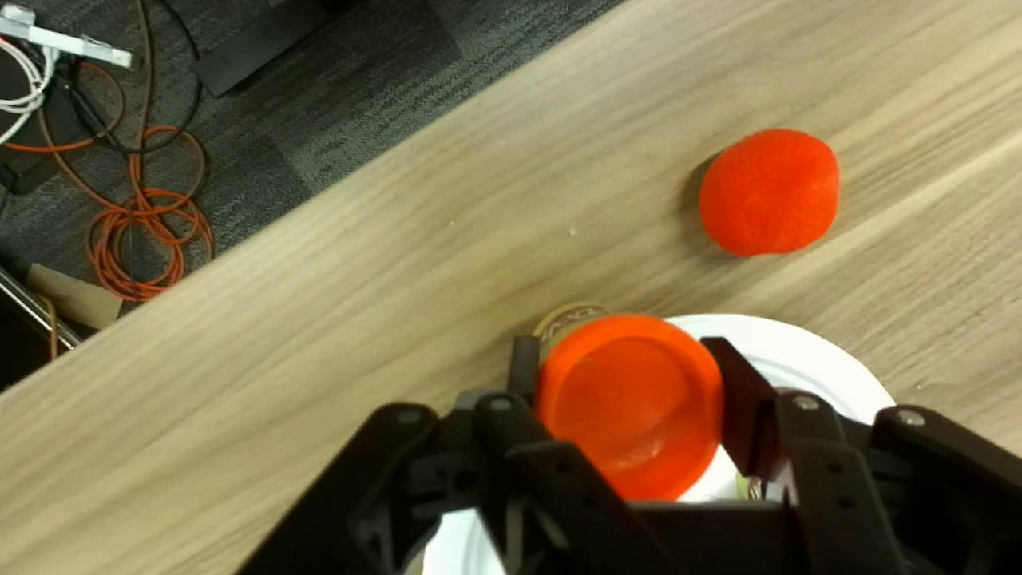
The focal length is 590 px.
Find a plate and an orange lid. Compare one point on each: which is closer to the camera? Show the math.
Plate: at (800, 362), depth ≈ 23.1 cm
Orange lid: at (629, 400), depth ≈ 15.0 cm
Comparison: 15.0 < 23.1
Closer: orange lid
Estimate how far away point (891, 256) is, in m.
0.245
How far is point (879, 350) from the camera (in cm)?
25.6
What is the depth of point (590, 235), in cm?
22.4
